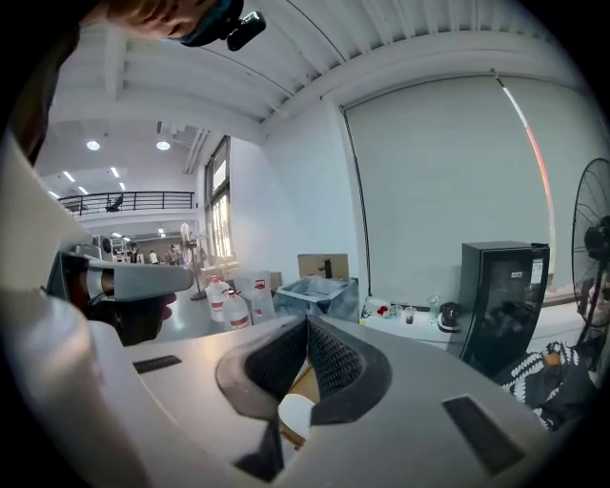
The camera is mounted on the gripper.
Report the point-to-point distance between the point at [267, 309] and the point at [389, 280].
1) 133 centimetres
2) 49 centimetres
3) 30 centimetres
4) 81 centimetres
1
Report the point-to-point distance between the point at [296, 256] and the point at [261, 209].
1) 273 centimetres
2) 93 centimetres
3) 191 centimetres
4) 133 centimetres
2
Report the point-to-point distance between the point at [341, 312] and the point at [285, 167].
1) 79 centimetres
2) 168 centimetres
2
Identify whichever of the point at [389, 280] and the point at [296, 256] lies farther from the camera.
1) the point at [389, 280]
2) the point at [296, 256]
2
What depth does the camera see the point at [233, 132] at?
1) 97 centimetres
2) 62 centimetres
3) 151 centimetres
3
I want to know how far the point at [341, 312] is from the camera.
1) 472 centimetres
2) 91 centimetres
3) 273 centimetres
4) 158 centimetres
2
Is the point at [261, 209] more distant from the camera than 310 centimetres?
1) No
2) Yes
1
How far from the camera would you say the point at [267, 309] is?
1) 527 centimetres
2) 285 centimetres
3) 154 centimetres
3
